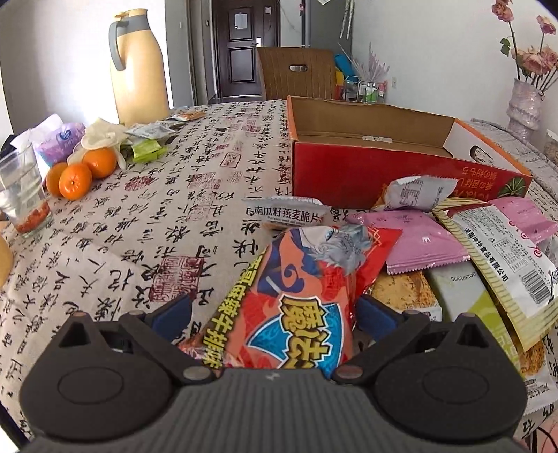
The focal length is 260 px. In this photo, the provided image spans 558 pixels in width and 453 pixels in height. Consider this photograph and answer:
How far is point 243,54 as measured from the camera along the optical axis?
3759mm

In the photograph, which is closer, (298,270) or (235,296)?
(235,296)

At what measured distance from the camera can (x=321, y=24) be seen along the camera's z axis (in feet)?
7.179

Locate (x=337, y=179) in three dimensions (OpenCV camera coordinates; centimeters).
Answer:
(5.8, -5.0, 23.2)

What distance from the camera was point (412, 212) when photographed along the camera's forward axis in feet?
0.669

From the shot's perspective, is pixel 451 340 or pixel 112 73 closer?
pixel 451 340

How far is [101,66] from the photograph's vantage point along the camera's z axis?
190.5cm

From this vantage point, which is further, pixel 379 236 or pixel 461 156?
pixel 461 156

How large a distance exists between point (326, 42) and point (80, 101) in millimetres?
2936

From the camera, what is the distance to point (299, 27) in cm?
341.9

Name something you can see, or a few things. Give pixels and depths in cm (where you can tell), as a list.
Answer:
- glass [22,195]
- orange-red snack bag [300,297]: 14.4 cm

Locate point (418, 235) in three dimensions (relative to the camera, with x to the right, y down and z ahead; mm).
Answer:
(105, 1, 170)

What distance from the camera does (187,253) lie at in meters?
0.210

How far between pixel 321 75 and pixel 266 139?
0.928 meters

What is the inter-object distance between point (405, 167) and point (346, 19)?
3104 mm

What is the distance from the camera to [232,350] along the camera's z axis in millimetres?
115

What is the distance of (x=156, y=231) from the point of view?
0.766 ft

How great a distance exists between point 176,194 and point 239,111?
0.380 m
